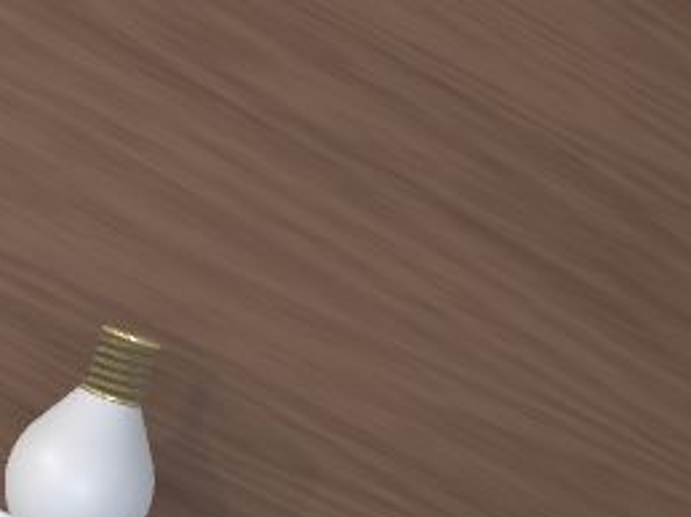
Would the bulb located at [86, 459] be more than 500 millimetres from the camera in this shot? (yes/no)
no

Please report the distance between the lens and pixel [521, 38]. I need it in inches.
13 inches

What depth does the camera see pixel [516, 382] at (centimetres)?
32 centimetres

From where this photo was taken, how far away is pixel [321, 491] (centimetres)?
30 centimetres

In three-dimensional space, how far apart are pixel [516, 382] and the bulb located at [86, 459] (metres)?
0.13 metres

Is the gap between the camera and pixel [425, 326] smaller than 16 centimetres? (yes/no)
no

